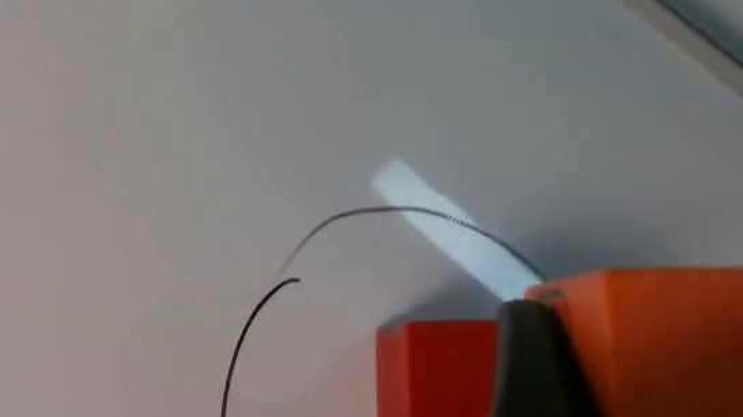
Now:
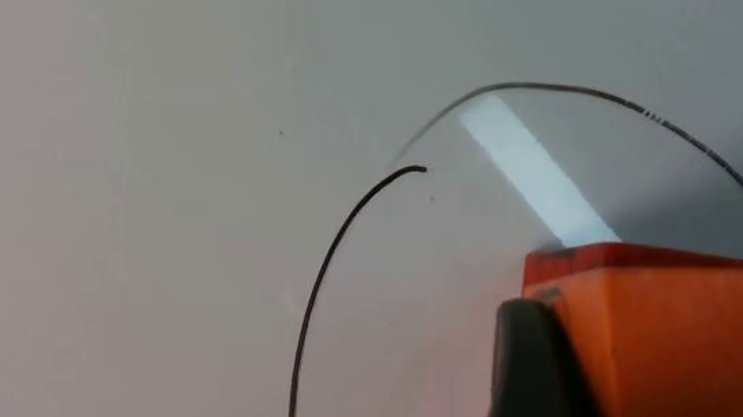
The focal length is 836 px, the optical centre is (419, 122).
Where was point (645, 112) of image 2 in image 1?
[448, 217]
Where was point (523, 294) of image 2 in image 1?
[376, 359]
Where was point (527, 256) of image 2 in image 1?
[377, 330]
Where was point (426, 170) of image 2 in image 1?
[299, 280]
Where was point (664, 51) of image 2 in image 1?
[460, 171]
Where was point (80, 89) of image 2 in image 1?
[43, 258]
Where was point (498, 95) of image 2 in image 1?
[348, 218]
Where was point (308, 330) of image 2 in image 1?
[227, 407]
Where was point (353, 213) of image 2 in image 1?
[251, 319]
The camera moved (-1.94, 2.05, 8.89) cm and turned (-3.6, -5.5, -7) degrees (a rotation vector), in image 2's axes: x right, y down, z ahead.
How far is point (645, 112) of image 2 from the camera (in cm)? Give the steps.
Match in image 1: (448, 217)
Lens distortion: small
Corrected for the turn = (448, 217) rotated by (3.6, 5.5, 7) degrees = (520, 172)
Parallax in x = 520 - 645 = -125 px
Pixels from centre = 520 - 419 = 101 px
Depth = (focal length * move right - pixels from centre * move ahead) / parallax = (836 * (-1.94) - 101 * 8.89) / (-125) = (-1621.84 - 897.89) / (-125) = -2519.73 / (-125) = 20.2 cm
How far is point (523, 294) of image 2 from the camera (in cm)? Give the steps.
Match in image 1: (376, 359)
Lens distortion: small
Corrected for the turn = (376, 359) rotated by (3.6, 5.5, 7) degrees = (431, 301)
Parallax in x = 431 - 523 = -92 px
Pixels from centre = 431 - 419 = 12 px
Depth = (focal length * move right - pixels from centre * move ahead) / parallax = (836 * (-1.94) - 12 * 8.89) / (-92) = (-1621.84 - 106.68) / (-92) = -1728.52 / (-92) = 18.8 cm
